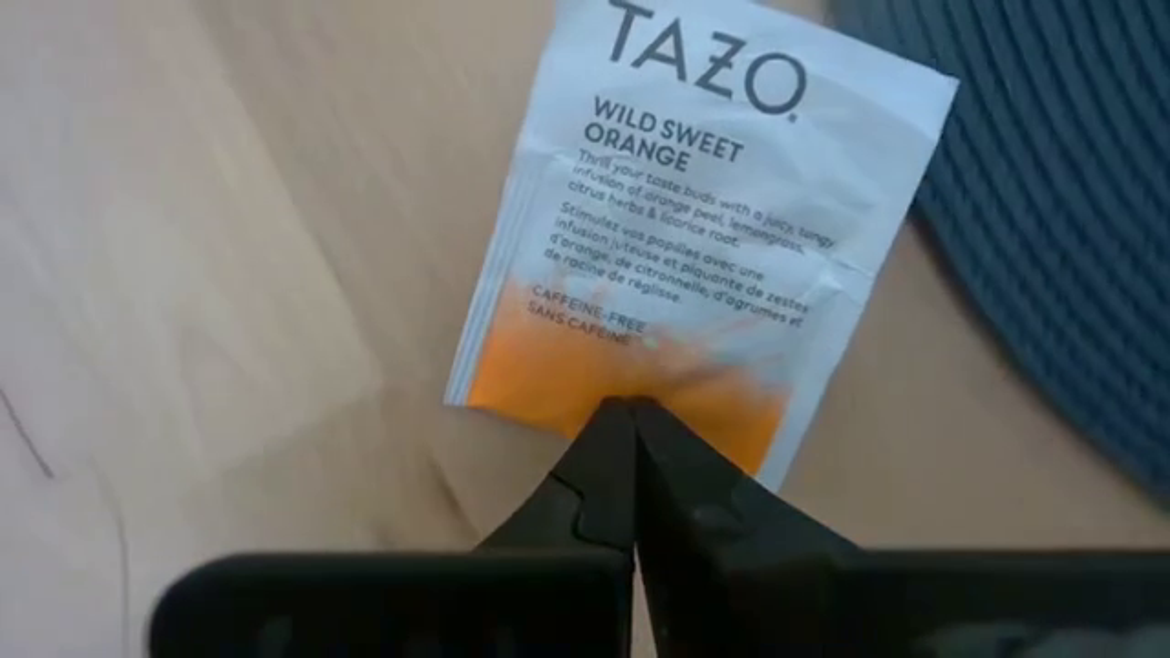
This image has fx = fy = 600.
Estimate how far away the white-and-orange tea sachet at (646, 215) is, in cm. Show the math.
Actual span ~ 6.4 cm
Edge pixels: (508, 175), (872, 281)
Span in the image = sqrt((872 - 508)**2 + (281 - 175)**2) = 379 px
Distance = focal length * actual span / span in the image = 600 * 6.4 / 379 = 10.1 cm
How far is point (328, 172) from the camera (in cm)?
10.9
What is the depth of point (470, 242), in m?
0.110
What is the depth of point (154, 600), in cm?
11.2
